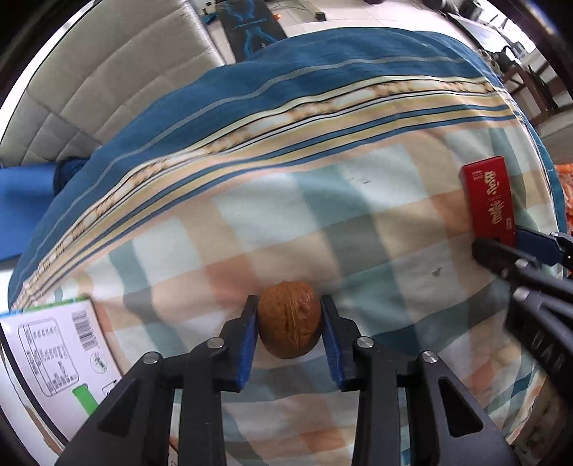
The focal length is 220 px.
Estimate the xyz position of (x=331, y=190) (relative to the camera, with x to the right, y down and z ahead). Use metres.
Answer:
(0.023, -0.028, 0.111)

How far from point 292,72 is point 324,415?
22.6cm

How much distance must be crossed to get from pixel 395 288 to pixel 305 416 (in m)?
0.109

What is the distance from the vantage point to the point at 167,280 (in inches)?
4.87

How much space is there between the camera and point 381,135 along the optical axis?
10.3 centimetres

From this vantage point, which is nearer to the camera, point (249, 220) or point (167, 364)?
point (167, 364)

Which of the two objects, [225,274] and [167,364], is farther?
[225,274]

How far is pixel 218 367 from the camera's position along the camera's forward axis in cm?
6.5

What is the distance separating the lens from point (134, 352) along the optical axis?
0.424ft

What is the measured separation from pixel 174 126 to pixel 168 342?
0.484ft

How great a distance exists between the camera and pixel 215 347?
7.1cm

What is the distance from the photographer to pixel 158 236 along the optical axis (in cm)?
12.3

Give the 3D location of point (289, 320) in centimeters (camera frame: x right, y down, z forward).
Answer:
(0.1, 3.5, 9.5)

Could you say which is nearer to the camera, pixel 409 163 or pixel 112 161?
pixel 409 163

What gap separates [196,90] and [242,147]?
6.2cm

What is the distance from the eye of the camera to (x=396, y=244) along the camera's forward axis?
110mm

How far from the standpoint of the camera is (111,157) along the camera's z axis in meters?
0.123

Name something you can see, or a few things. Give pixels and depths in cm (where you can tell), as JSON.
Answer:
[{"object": "red box", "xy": [488, 200]}, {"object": "checked cloth", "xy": [358, 229], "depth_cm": 11.2}, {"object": "brown walnut", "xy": [289, 318], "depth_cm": 9.6}]
